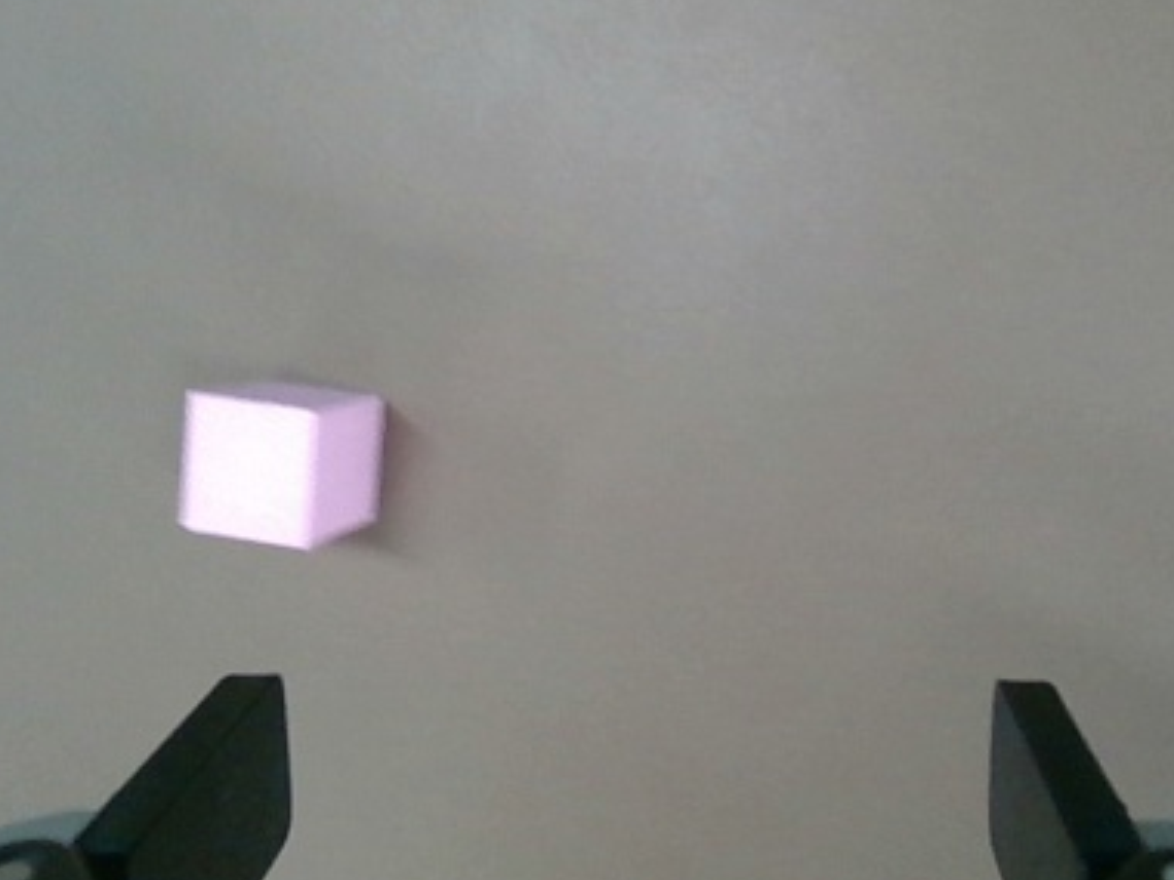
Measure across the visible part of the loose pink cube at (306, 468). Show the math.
True span ≈ 8.8 cm
Endpoints: (182, 457), (382, 475)
Span in pixels = √((382 - 182)² + (475 - 457)²) = 201 px
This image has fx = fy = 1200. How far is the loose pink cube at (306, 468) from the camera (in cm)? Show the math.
Depth = focal length × true span / span in pixels = 1200 × 8.8 / 201 = 52.5 cm
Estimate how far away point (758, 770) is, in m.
0.531
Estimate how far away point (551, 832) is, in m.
0.552
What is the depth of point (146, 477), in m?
0.594
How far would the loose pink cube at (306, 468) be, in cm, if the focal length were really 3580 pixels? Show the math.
Depth = focal length × true span / span in pixels = 3580 × 8.8 / 201 = 156.7 cm
